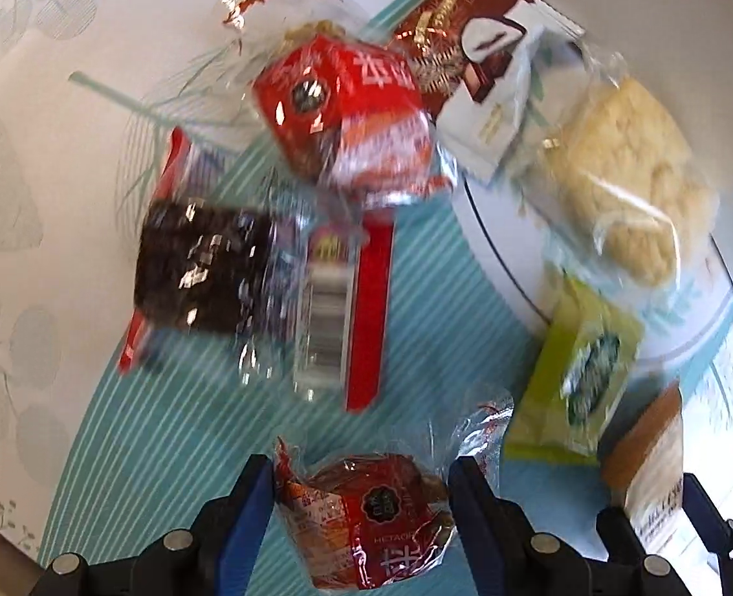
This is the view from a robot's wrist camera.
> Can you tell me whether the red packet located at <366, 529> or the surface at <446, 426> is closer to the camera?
The red packet located at <366, 529>.
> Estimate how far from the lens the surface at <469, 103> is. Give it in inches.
4.4 in.
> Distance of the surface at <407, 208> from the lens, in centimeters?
11.8 cm.
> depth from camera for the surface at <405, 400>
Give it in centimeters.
12.5 cm.
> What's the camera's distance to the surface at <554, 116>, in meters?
0.114 m.
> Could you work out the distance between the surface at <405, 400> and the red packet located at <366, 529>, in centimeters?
4.3 cm.
